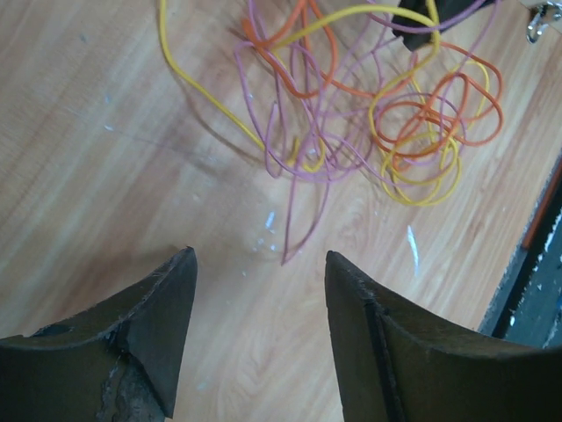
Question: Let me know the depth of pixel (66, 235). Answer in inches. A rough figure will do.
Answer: 5

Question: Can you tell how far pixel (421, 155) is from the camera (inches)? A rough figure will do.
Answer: 9

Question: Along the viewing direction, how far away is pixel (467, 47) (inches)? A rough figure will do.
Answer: 9

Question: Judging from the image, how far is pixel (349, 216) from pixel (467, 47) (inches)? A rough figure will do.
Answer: 5

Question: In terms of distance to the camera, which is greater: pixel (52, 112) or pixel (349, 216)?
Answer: pixel (349, 216)

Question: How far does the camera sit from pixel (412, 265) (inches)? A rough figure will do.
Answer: 9

